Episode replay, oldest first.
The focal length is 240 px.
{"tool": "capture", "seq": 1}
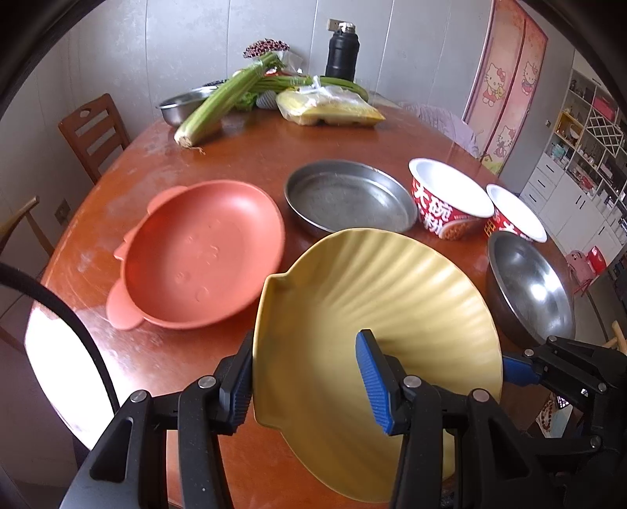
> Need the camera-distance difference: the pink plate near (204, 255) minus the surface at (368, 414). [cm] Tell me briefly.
8.1 centimeters, approximately.
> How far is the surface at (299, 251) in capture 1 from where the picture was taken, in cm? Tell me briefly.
20.6 centimeters or so.
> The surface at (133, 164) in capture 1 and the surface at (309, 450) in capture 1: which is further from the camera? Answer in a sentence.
The surface at (133, 164) in capture 1 is deeper.
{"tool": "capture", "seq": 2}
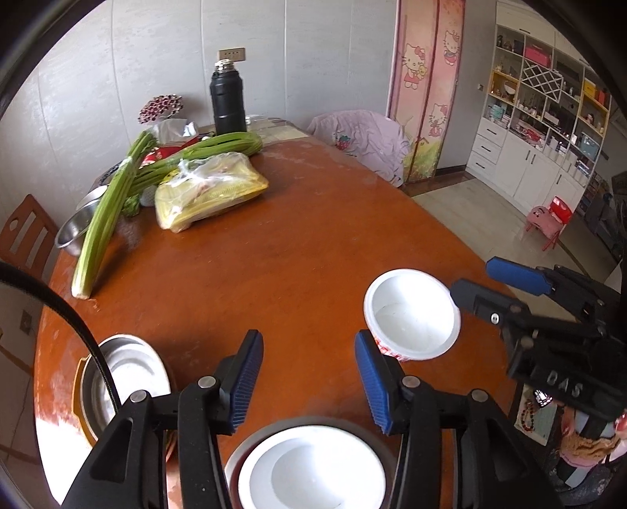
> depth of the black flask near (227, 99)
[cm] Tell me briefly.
Approximately 53.1 centimeters.
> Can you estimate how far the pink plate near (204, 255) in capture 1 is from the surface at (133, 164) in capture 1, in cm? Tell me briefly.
Somewhere around 30.6 centimeters.
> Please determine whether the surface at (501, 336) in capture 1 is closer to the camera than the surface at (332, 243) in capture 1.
no
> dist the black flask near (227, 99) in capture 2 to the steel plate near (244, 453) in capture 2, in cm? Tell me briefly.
Roughly 77.6 centimeters.
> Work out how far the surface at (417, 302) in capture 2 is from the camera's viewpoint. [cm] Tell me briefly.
27.7 centimeters, roughly.
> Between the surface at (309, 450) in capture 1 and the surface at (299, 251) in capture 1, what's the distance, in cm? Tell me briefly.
Around 15.6 centimeters.
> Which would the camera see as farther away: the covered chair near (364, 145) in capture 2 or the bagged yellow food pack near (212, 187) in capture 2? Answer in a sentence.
The covered chair lies farther out.
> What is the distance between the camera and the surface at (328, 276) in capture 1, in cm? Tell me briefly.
14.4 centimeters.
